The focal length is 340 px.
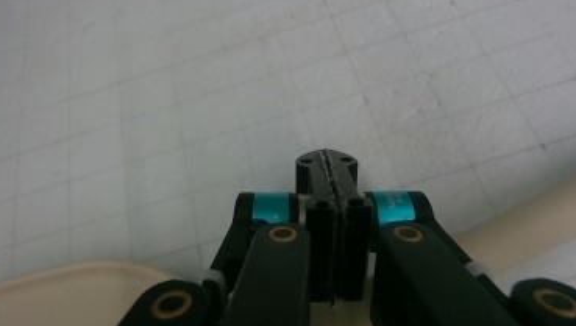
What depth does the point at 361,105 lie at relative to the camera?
12.5 cm

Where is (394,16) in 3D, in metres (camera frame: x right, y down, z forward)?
(0.043, -0.060, 0.138)

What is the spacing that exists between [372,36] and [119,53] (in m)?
0.112

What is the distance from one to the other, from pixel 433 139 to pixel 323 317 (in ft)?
0.227

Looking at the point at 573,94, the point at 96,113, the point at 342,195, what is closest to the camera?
the point at 342,195

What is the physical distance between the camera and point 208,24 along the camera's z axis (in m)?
0.152

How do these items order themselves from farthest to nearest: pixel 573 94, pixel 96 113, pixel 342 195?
pixel 96 113 → pixel 573 94 → pixel 342 195

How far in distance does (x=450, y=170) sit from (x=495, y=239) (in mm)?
29

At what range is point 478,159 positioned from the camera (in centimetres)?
11.1

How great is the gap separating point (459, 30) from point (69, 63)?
17.0 centimetres

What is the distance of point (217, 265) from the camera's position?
6.7 centimetres

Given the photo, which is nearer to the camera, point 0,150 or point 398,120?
point 398,120

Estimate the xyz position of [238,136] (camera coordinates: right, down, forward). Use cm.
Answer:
(-1.9, -1.0, 12.8)

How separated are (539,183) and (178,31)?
0.497 ft

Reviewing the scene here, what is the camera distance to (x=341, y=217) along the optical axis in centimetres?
7.2

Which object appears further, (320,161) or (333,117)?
(333,117)

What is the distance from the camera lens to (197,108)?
13.6 cm

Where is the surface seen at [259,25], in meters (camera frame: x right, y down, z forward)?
(-0.012, -0.059, 0.147)

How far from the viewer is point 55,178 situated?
134 millimetres

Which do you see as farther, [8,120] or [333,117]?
[8,120]

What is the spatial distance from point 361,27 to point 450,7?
3.6 cm

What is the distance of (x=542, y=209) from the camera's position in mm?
101

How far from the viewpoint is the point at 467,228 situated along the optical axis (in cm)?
10.4
